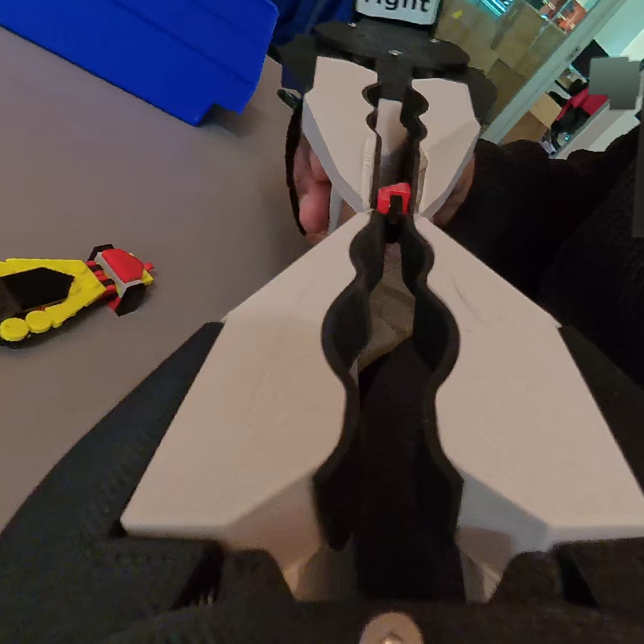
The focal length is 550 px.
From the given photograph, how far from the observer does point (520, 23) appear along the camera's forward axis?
13.547 ft

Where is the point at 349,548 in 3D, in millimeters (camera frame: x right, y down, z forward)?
(14, 90, 232)

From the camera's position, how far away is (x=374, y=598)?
222 mm

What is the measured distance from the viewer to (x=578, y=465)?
69 mm

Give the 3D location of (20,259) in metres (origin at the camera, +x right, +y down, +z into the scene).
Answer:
(-0.107, -0.025, 0.217)

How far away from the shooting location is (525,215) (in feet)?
1.105

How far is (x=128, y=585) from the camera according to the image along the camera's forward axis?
0.065 m

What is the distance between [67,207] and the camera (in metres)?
0.269

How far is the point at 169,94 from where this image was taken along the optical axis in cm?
36.0

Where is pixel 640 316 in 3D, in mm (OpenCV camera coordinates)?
(140, -3, 221)

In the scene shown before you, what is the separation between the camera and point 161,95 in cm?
36.0

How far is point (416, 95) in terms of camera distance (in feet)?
0.674
